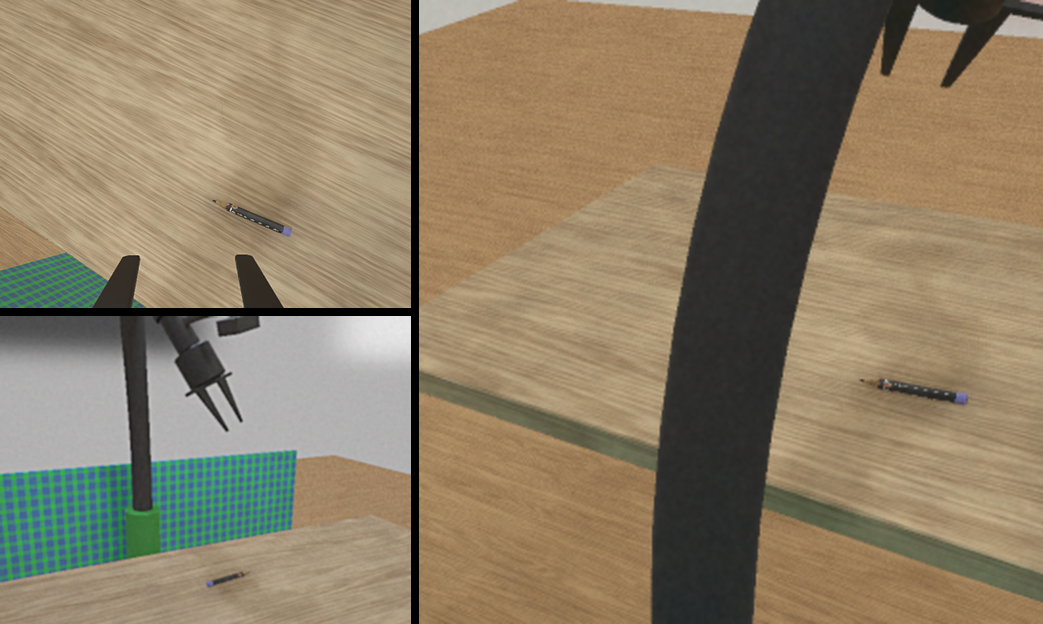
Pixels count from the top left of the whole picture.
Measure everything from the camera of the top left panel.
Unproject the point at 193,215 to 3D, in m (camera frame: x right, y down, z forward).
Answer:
(-0.015, 0.074, 0.430)

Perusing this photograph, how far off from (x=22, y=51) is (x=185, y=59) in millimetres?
242

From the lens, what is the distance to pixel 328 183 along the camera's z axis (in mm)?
403

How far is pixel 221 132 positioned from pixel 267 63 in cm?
9.8

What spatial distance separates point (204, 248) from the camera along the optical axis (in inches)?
16.66

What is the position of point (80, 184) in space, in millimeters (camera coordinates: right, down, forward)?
(-164, 41, 464)

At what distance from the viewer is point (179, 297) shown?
422 mm

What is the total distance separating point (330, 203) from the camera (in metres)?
0.401

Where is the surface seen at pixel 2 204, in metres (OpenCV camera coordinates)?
(-0.283, 0.071, 0.485)

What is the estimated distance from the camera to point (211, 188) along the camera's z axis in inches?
16.89

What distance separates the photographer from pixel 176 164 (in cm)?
44.1

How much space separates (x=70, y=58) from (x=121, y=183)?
18.8cm

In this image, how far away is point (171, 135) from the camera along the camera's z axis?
44.7cm

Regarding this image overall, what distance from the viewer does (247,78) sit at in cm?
43.5

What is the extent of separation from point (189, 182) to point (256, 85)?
0.463ft

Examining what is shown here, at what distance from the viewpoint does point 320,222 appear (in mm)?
401

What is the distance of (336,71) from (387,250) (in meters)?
0.203
